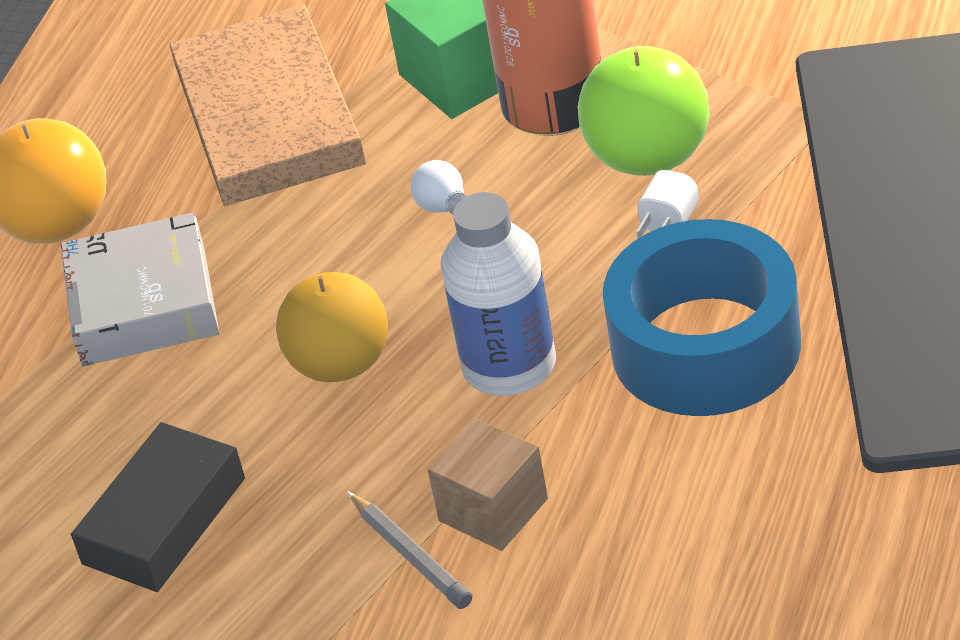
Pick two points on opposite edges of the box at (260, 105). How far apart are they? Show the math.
Physical size ~ 9.1 cm
Edge pixels: (196, 127), (335, 81)
Size in pixels = sqrt((335 - 196)**2 + (127 - 81)**2) = 146 px
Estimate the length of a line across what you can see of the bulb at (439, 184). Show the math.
Physical size ~ 3.0 cm
Edge pixels: (422, 207), (453, 167)
Size in pixels = sqrt((453 - 422)**2 + (207 - 167)**2) = 51 px
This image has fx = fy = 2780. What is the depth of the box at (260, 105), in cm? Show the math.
Distance = focal length * physical size / size in pixels = 2780 * 9.1 / 146 = 173.3 cm
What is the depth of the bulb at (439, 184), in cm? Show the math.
Distance = focal length * physical size / size in pixels = 2780 * 3.0 / 51 = 163.5 cm
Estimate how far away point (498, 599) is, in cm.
145.6
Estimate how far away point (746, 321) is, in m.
1.51
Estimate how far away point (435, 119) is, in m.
1.74
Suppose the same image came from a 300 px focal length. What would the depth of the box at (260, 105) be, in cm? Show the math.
Distance = focal length * physical size / size in pixels = 300 * 9.1 / 146 = 18.7 cm
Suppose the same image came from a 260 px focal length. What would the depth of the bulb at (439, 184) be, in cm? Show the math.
Distance = focal length * physical size / size in pixels = 260 * 3.0 / 51 = 15.3 cm
